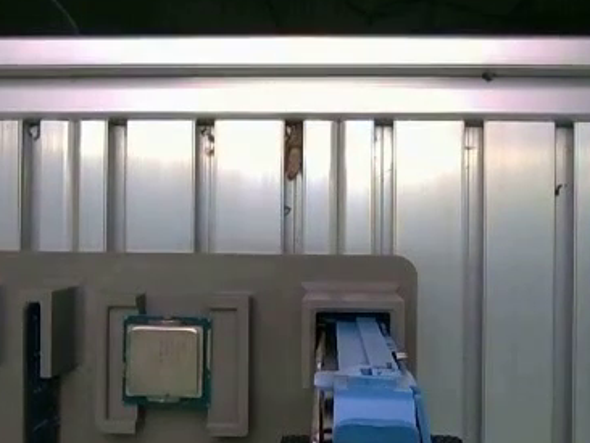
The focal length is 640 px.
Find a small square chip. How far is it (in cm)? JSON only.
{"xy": [163, 348], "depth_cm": 26.5}
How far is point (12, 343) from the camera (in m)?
0.28
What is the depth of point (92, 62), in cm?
28.8
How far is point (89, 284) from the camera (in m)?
0.28
